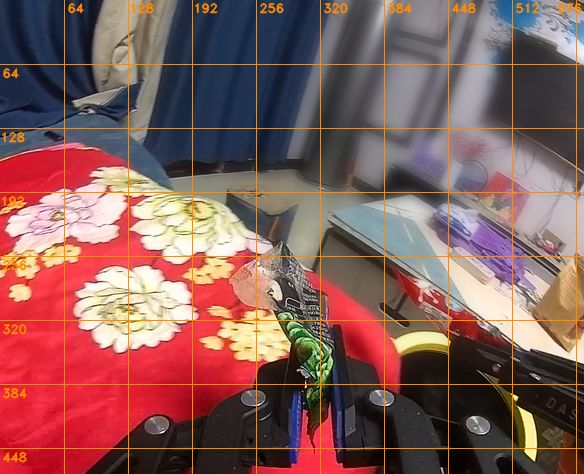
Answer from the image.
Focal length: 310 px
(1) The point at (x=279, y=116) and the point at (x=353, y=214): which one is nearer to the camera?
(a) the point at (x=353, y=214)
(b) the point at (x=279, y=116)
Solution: a
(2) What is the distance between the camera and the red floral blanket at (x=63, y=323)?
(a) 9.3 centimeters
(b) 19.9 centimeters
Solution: b
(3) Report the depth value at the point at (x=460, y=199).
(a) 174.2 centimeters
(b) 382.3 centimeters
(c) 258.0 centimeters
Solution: a
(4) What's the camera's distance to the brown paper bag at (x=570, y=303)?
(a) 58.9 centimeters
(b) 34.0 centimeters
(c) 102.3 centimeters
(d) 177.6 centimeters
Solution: a
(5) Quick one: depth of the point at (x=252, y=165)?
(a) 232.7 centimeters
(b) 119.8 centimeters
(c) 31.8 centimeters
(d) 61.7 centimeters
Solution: a
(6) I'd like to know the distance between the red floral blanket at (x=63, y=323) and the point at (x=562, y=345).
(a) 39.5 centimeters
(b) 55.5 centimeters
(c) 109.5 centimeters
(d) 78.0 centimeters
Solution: c
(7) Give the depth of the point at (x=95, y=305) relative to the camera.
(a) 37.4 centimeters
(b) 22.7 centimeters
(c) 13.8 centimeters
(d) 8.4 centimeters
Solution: b
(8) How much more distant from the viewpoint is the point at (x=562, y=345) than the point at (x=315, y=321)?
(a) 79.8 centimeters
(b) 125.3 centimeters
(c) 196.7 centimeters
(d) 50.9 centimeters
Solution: d
